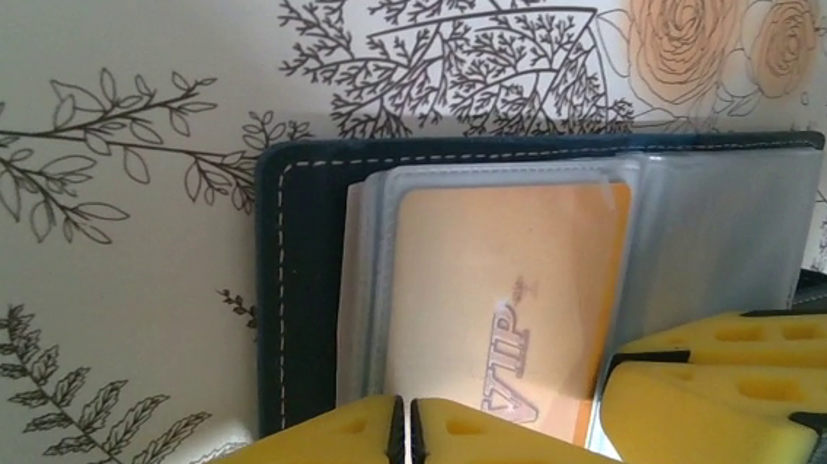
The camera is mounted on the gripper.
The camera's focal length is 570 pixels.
(1) How far off is the card holder at pixel 307,176 from whoever took this picture (inches)? No need to be exact.
Solution: 3 in, roughly.
(2) wrist camera: gripper needs up or down to point at the card holder at pixel 307,176?
Solution: Looks like up.
(3) Looking at this frame, should the TCP go left to align with the card holder at pixel 307,176? (yes/no)
Solution: yes
